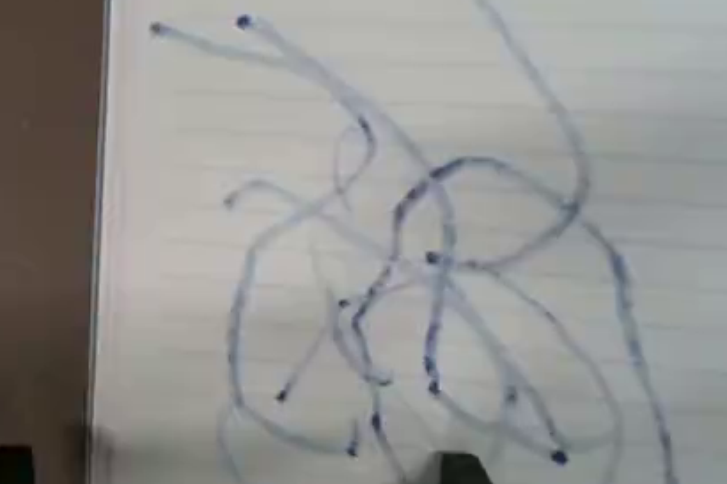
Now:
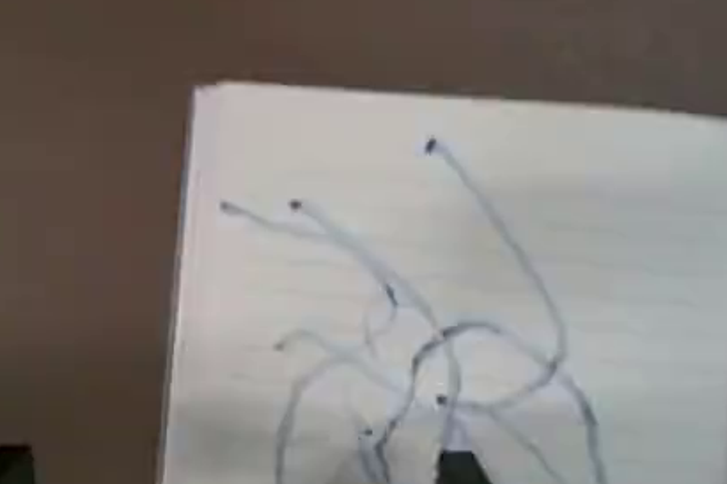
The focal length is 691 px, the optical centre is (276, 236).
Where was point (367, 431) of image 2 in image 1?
[342, 302]
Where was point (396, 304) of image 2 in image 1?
[373, 140]
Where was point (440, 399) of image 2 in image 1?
[430, 258]
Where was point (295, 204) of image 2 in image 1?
[243, 21]
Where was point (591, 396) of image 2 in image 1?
[621, 246]
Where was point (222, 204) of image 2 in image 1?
[153, 27]
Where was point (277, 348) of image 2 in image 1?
[227, 204]
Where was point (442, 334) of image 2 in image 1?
[432, 175]
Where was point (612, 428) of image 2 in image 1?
[650, 286]
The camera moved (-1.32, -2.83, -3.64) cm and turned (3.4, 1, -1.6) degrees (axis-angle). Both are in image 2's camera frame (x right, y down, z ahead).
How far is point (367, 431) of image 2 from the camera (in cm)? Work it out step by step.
Same point in image 1: (342, 302)
Lens distortion: small
Without the rotation = (342, 302) rotated by (-3.4, -1, 1.6) degrees = (328, 345)
Disparity in y = 345 - 431 = -86 px
Pixels from centre = 345 - 236 = 109 px
Depth = (focal length * move down - pixels from centre * move ahead) / disparity = (691 * (-2.83) - 109 * (-3.64)) / (-86) = (-1955.53 - (-396.76)) / (-86) = -1558.77 / (-86) = 18.1 cm
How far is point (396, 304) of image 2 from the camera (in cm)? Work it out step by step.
Same point in image 1: (373, 140)
Lens distortion: small
Without the rotation = (373, 140) rotated by (-3.4, -1, 1.6) degrees = (362, 184)
Disparity in y = 184 - 304 = -120 px
Pixels from centre = 184 - 236 = -52 px
Depth = (focal length * move down - pixels from centre * move ahead) / disparity = (691 * (-2.83) - (-52) * (-3.64)) / (-120) = (-1955.53 - 189.28) / (-120) = -2144.81 / (-120) = 17.9 cm
